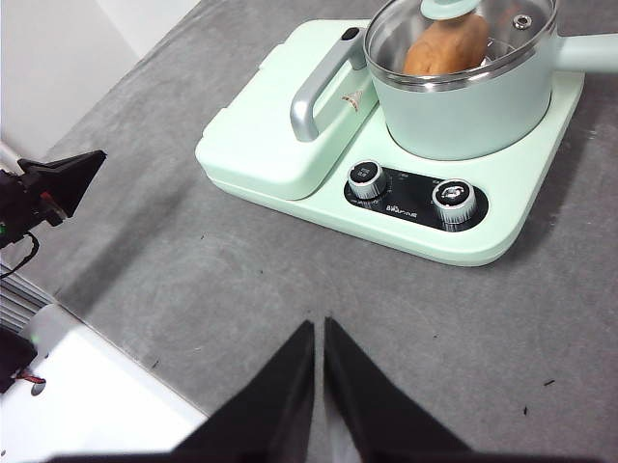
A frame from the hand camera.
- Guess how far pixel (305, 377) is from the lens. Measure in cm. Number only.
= 10
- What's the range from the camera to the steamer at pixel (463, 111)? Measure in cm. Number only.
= 35
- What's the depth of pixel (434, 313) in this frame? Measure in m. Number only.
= 0.38
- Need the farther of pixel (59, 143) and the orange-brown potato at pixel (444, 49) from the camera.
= pixel (59, 143)
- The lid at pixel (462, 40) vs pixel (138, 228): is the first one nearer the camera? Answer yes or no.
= Yes.
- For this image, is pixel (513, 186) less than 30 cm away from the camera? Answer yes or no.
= No.
